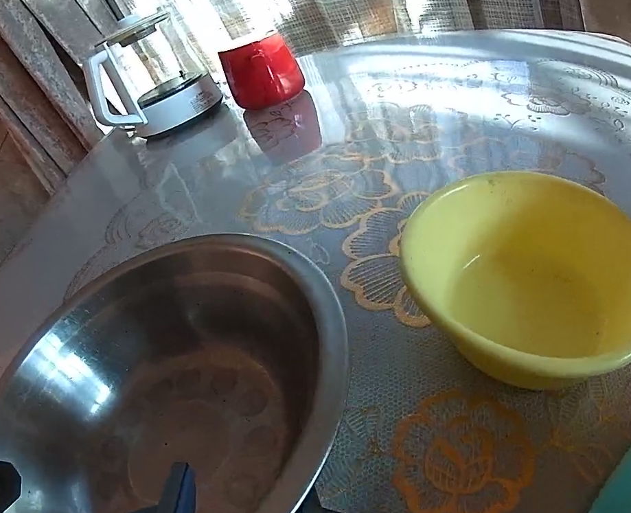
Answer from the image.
the yellow bowl at (533, 278) z-depth (mm): 191
the point at (522, 204) z distance from camera (mm): 193
camera-nearest of the point at (460, 456) and the point at (456, 385): point at (460, 456)
